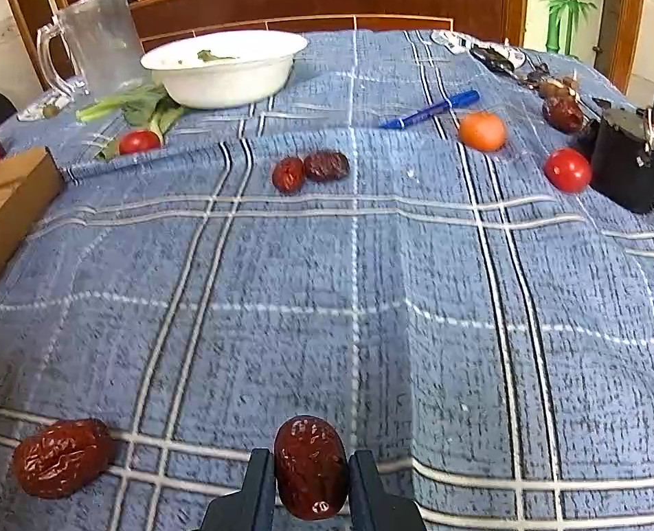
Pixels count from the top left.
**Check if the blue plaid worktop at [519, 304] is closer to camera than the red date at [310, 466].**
no

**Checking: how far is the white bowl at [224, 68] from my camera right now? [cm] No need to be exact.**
31

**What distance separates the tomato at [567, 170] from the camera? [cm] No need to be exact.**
23

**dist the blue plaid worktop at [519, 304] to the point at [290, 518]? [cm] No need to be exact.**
13

